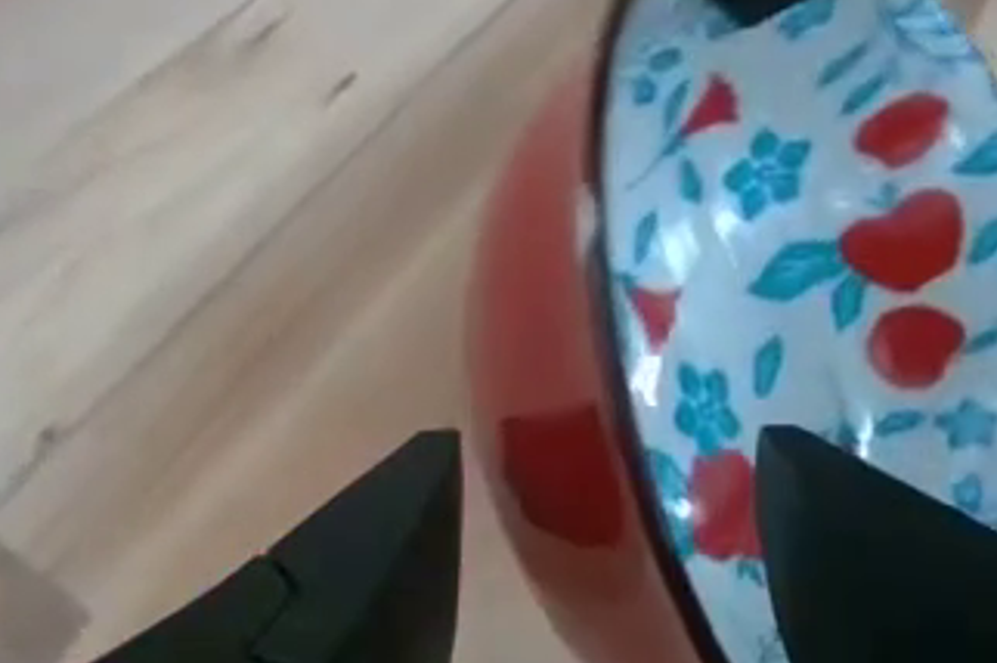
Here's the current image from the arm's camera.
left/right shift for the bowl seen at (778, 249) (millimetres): right: 32
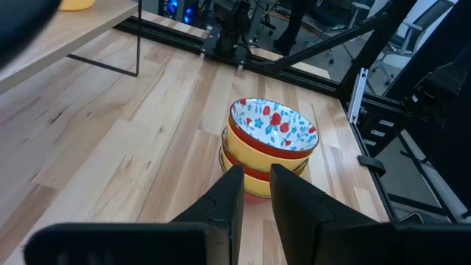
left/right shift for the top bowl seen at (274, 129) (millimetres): right: 45
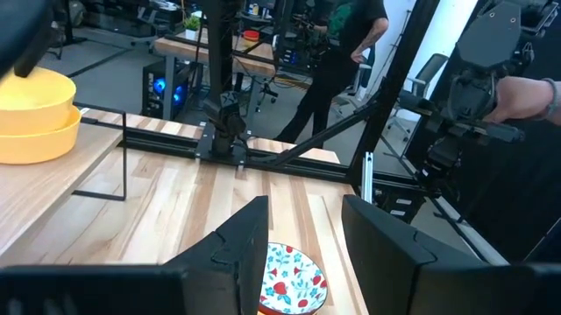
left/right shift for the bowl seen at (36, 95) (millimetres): left: 340
